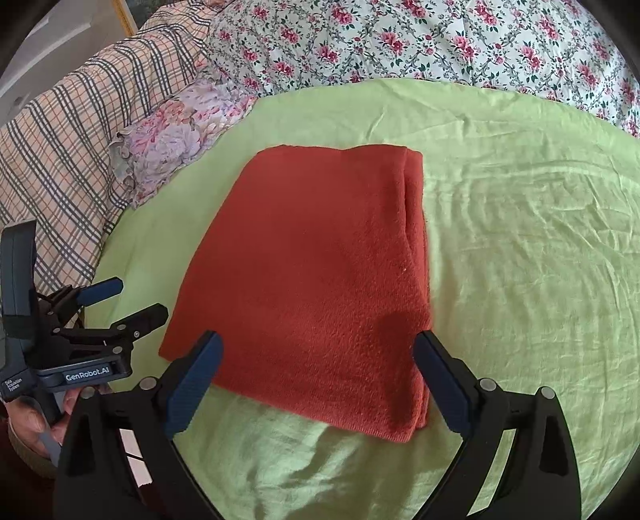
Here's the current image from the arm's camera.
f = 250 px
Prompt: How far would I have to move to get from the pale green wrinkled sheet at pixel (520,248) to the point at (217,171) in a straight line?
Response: 0.506 meters

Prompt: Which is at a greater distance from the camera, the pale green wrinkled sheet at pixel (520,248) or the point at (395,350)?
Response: the pale green wrinkled sheet at pixel (520,248)

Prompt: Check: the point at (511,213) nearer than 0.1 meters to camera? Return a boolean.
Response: false

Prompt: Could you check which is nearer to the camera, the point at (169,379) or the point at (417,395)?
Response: the point at (169,379)

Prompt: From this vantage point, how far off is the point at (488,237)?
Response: 0.189 meters

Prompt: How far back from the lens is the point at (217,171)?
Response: 0.444 meters

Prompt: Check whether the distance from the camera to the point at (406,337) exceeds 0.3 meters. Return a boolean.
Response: false

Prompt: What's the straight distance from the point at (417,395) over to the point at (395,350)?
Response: 0.031 meters

